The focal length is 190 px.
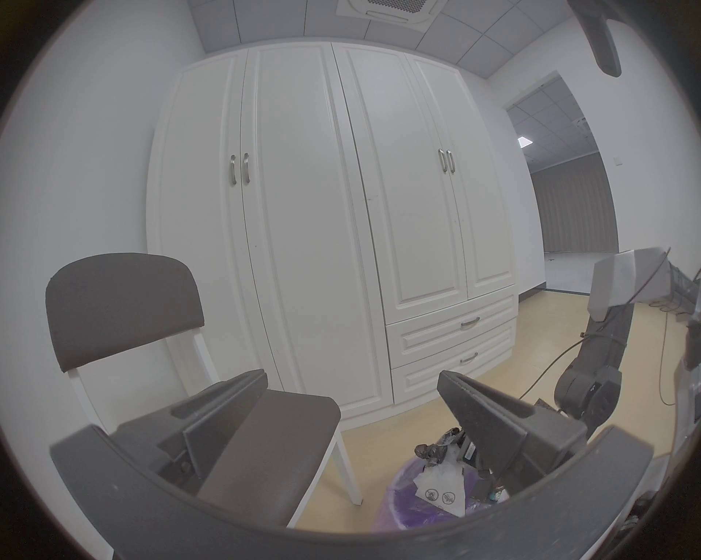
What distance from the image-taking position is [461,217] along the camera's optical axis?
0.700 m

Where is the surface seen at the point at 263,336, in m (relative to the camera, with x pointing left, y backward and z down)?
(0.280, -0.571, 0.182)

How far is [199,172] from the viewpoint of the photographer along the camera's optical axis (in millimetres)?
481

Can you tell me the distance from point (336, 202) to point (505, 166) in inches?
83.86

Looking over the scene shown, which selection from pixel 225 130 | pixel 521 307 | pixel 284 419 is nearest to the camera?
pixel 284 419

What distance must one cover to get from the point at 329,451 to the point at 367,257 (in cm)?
53.4

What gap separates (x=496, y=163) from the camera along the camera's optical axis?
736mm

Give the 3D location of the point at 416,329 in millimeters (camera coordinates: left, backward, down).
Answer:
(-248, -679, 186)

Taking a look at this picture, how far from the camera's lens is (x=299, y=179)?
0.558m

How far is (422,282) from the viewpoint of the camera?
678 mm

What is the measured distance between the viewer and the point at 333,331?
0.618 m

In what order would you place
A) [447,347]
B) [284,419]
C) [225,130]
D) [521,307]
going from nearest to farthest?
1. [284,419]
2. [225,130]
3. [447,347]
4. [521,307]

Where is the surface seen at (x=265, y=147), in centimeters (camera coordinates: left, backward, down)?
(28.5, -52.3, -44.8)

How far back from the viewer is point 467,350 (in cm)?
75.3

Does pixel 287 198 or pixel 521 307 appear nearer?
pixel 287 198

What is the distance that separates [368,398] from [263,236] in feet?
2.303

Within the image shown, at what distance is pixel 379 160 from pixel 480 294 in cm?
70.6

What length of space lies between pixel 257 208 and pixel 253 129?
0.306m

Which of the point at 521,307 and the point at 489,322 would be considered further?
the point at 521,307

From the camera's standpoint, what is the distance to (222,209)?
51.3 centimetres

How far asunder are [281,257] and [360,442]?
75.2 centimetres

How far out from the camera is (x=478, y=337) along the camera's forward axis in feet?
2.499

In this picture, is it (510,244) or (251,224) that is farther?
(510,244)
